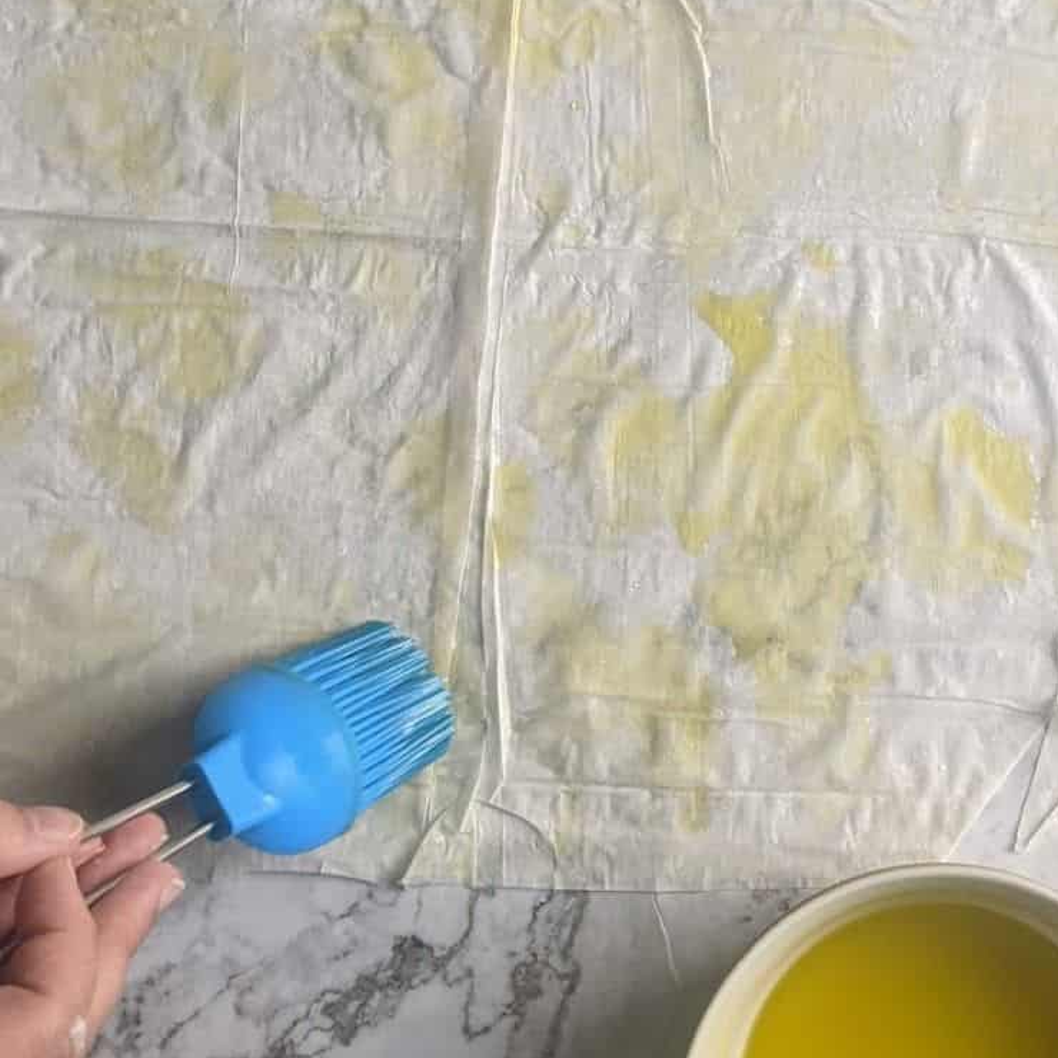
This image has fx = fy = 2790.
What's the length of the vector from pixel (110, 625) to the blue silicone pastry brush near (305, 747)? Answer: 71 mm
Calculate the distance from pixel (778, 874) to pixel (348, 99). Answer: 216 mm
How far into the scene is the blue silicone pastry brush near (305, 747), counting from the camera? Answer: 635 mm
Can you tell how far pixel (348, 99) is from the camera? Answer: 691 mm
